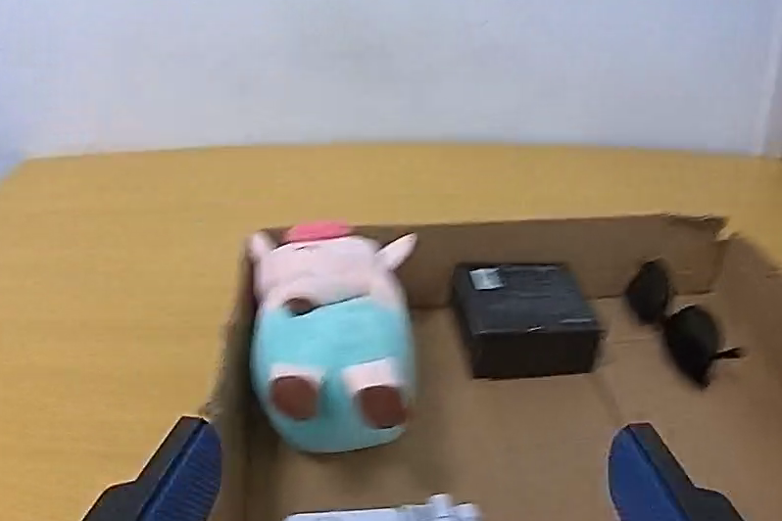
Prompt: With x growing to the right, is centre_x minus the black box at pixel column 526, row 322's x greater than zero?
A. yes B. no
Response: B. no

Prompt: Placing a thin print of this photo face up on a lightbox and looking down, which side would the black box at pixel column 526, row 322 appear on: left or right?
A. right B. left
Response: A. right

